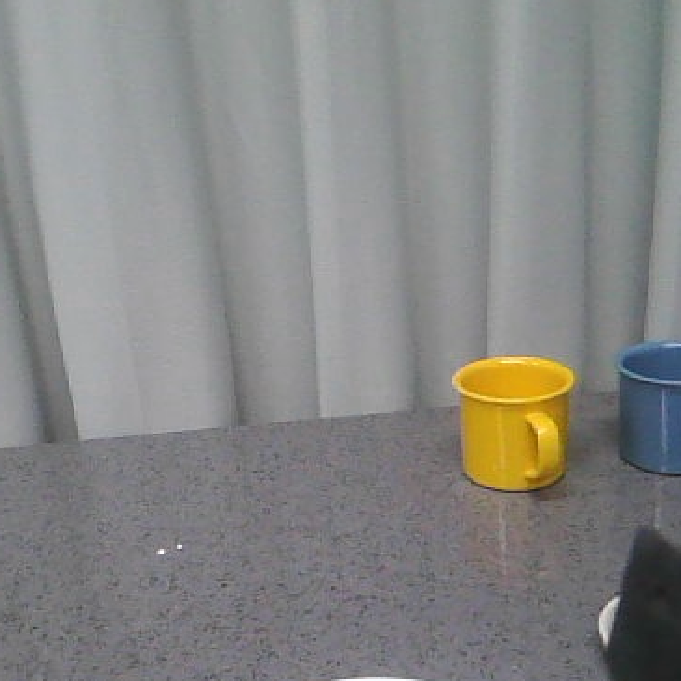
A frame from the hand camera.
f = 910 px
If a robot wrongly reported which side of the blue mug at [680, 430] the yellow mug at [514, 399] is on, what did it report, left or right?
Right
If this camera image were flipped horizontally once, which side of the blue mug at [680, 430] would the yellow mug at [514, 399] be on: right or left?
Right
